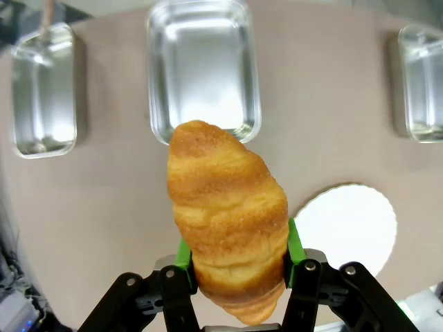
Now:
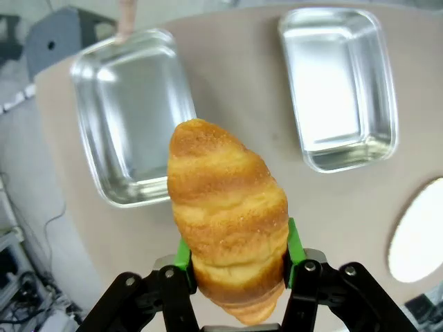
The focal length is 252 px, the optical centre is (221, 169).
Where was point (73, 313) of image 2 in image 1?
[31, 296]
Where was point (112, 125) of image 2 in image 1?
[37, 98]
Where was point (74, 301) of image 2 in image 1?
[34, 285]
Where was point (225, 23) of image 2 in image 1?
[125, 21]
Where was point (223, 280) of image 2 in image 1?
moved
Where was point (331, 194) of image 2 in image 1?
hidden
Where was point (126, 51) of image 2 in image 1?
[51, 42]
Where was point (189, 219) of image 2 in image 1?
moved
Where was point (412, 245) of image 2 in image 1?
hidden
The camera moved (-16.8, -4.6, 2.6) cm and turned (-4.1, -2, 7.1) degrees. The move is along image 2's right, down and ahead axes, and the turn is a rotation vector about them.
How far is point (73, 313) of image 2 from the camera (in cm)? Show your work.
Match in image 1: (31, 296)
Lens distortion: too large to triangulate
Depth ≈ 148.9 cm
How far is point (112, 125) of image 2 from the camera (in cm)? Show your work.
Match in image 1: (37, 98)
Lens distortion: too large to triangulate
Depth ≈ 30.4 cm
